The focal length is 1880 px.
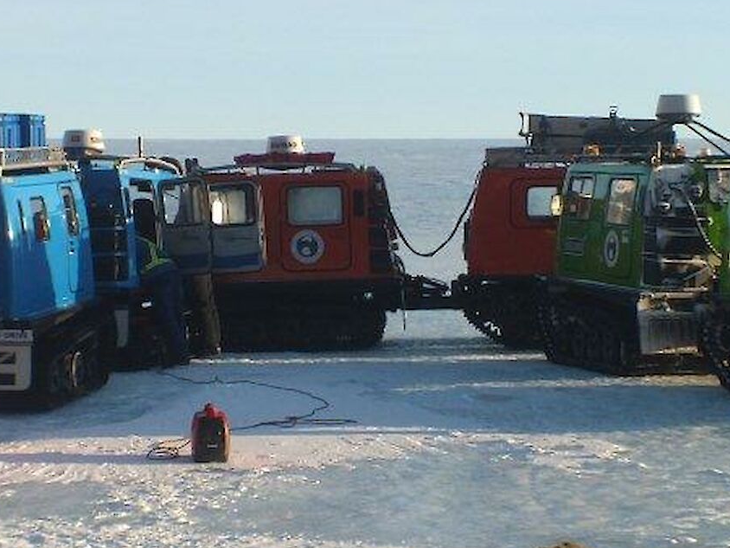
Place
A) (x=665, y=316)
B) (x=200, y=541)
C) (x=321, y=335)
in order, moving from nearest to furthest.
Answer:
(x=200, y=541)
(x=665, y=316)
(x=321, y=335)

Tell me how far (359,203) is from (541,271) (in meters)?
2.26

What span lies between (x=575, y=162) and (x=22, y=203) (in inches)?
286

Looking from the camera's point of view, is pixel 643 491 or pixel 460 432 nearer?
pixel 643 491

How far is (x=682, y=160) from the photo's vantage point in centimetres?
1976

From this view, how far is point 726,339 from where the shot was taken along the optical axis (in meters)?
18.0

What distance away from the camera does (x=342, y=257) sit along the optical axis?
22.0 metres

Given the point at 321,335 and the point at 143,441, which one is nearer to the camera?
the point at 143,441

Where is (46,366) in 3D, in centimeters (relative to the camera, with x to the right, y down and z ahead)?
(-286, 83, 1684)

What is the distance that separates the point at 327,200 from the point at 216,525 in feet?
34.0

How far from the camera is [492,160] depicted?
2224cm

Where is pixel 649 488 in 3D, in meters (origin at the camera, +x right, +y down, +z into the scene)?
(2.01, 1.52, 13.30)

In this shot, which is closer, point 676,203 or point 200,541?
point 200,541

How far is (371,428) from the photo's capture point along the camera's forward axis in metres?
15.7

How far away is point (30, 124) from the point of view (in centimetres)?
1883

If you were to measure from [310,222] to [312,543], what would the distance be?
1073 cm

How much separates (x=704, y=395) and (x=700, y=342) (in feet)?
2.68

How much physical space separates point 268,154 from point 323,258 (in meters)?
1.83

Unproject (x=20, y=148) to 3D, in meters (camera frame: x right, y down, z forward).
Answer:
(-3.28, -1.19, 17.85)

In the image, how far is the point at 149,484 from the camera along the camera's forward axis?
527 inches

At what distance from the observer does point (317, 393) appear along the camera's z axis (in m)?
17.7

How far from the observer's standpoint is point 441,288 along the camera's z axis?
2233cm

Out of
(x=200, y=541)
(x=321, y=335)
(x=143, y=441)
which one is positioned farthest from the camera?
(x=321, y=335)
